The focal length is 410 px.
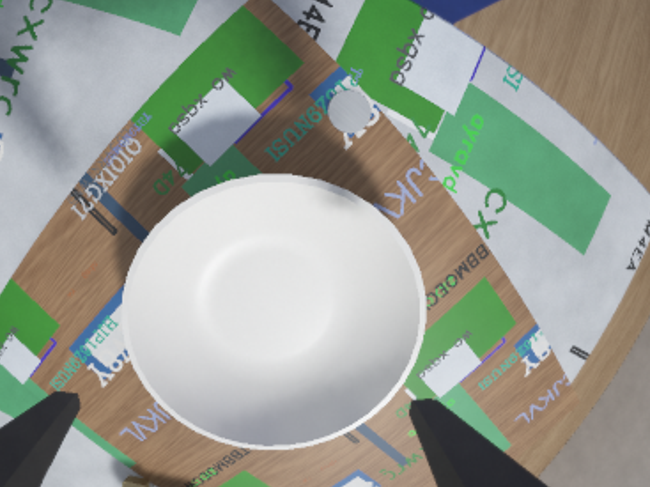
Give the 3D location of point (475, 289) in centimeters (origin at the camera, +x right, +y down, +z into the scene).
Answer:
(8.5, 2.5, 22.1)

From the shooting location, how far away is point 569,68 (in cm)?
90.7

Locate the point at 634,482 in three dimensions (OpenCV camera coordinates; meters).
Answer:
(1.040, 0.731, 0.918)

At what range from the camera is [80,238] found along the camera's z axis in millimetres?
182

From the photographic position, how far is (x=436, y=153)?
0.650 feet

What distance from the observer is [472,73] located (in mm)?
190

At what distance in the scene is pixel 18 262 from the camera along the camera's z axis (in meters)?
0.18

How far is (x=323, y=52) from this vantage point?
17.8 cm

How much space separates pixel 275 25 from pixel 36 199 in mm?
147

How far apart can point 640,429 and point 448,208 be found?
1428mm

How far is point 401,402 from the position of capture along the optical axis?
0.767 ft

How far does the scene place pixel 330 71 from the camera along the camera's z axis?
18.1cm
